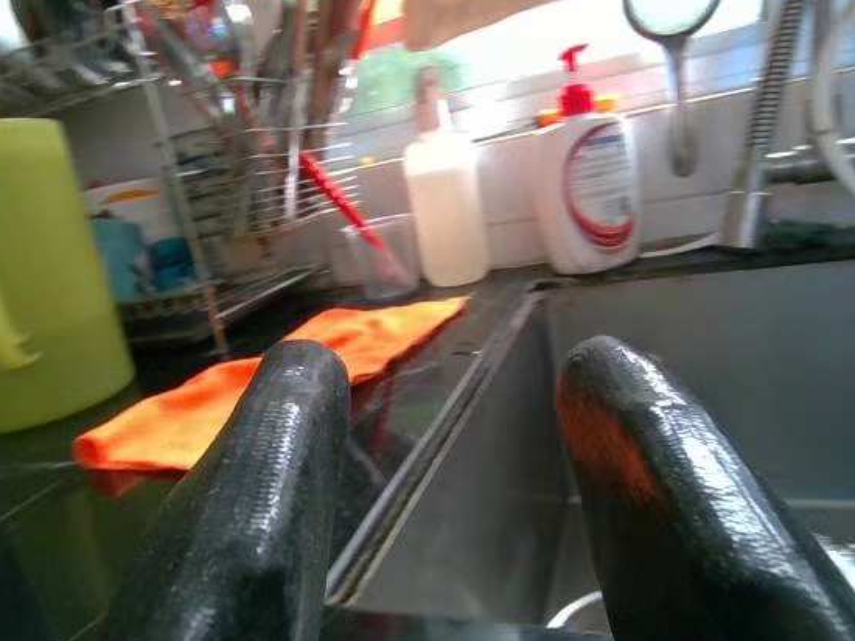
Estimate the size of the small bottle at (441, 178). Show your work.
Physical size ~ 19.9 cm
Edges: (429, 67), (453, 285)
Size in pixels = sqrt((453 - 429)**2 + (285 - 67)**2) = 219 px
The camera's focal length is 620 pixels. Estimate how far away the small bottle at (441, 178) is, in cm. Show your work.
Distance from the camera = focal length * physical size / size in pixels = 620 * 19.9 / 219 = 56.3 cm
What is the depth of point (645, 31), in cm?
52.7
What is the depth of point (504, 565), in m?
0.365
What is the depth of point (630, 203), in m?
0.535
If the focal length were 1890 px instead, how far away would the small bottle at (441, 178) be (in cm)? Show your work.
Distance from the camera = focal length * physical size / size in pixels = 1890 * 19.9 / 219 = 171.7 cm
